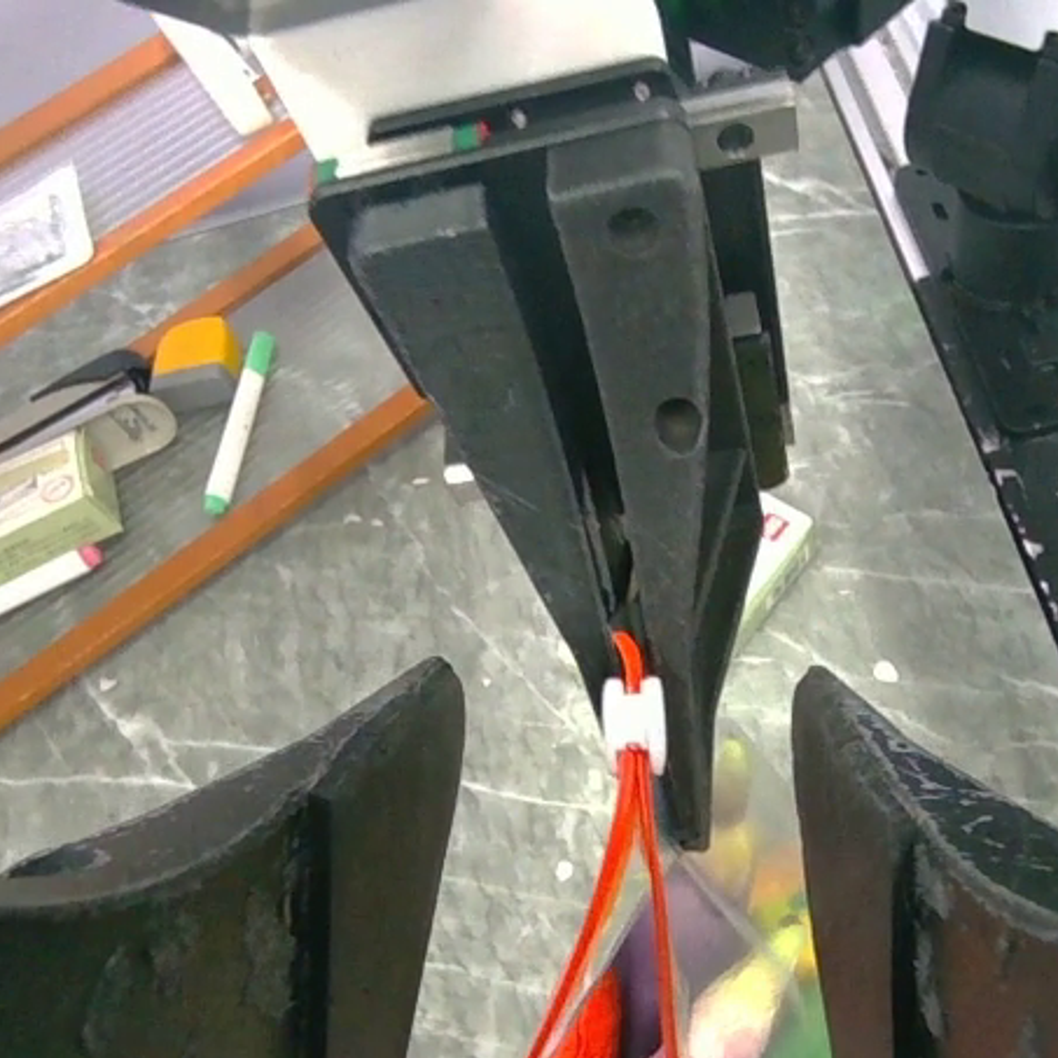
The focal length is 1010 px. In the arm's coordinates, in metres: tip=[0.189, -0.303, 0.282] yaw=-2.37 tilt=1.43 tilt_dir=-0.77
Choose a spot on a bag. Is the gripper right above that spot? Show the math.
Bag: at (727, 1014)
Where the gripper would land: (675, 771)
Error right in the image ≈ -0.008 m (as if seen from straight overhead; perspective puts the point's pixel right of the landing spot)
Error up in the image ≈ -0.027 m
Image right, in the arm's axes = (cos(yaw), sin(yaw)) = (cos(-2.37), sin(-2.37)) = (-0.717, -0.697)
Image up, in the arm's axes = (-sin(yaw), cos(yaw)) = (0.697, -0.717)
Move = error right × image right + error up × image up = -0.008 × (-0.717, -0.697) + (-0.027) × (0.697, -0.717) = (-0.013, 0.025) m
Target = tip + move = (0.189, -0.303) + (-0.013, 0.025) = (0.176, -0.278) m
Length of the move = √((-0.013)² + 0.025²) = 0.028 m
Lined up (within 0.02 m)? 0.028 ≥ 0.02, so no
